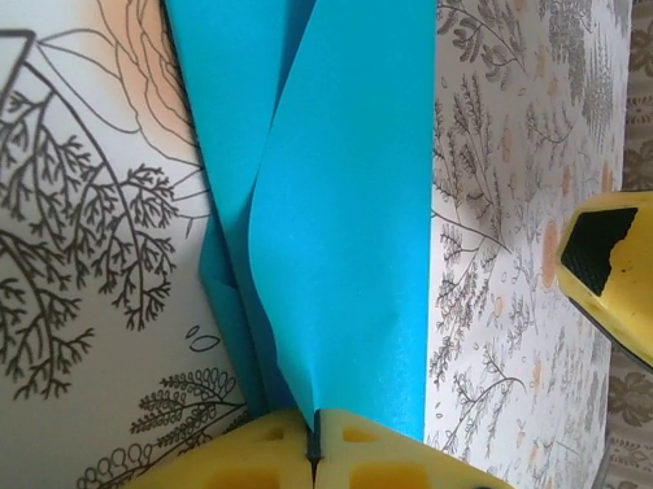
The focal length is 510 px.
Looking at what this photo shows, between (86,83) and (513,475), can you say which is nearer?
(86,83)

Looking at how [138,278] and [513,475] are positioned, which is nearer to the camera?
[138,278]

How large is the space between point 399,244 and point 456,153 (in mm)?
79

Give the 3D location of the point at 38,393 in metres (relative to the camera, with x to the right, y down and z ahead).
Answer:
(-0.035, 0.018, 0.060)

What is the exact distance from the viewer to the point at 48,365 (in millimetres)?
61

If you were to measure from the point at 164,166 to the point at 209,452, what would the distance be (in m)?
0.042

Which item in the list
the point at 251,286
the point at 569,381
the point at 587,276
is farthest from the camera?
the point at 569,381

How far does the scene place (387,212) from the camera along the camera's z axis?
0.097m

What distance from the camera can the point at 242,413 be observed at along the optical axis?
90 millimetres

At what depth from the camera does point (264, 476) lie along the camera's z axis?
6.9 centimetres

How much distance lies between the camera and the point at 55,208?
0.060 m

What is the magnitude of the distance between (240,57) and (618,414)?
715 millimetres

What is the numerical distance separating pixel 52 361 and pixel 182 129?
0.123 ft

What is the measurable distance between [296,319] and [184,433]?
26mm

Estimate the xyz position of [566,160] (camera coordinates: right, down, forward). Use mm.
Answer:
(147, -52, 317)

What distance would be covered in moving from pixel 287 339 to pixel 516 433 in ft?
0.692

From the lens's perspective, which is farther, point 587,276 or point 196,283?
point 587,276

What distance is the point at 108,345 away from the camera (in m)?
0.067

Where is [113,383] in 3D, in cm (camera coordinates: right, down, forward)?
(-3.0, 1.9, 6.8)

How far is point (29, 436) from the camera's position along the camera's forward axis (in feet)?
0.194

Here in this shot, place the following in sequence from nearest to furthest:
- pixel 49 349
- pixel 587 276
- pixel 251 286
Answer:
1. pixel 49 349
2. pixel 251 286
3. pixel 587 276

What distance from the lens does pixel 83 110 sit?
0.206ft

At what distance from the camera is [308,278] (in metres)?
0.087
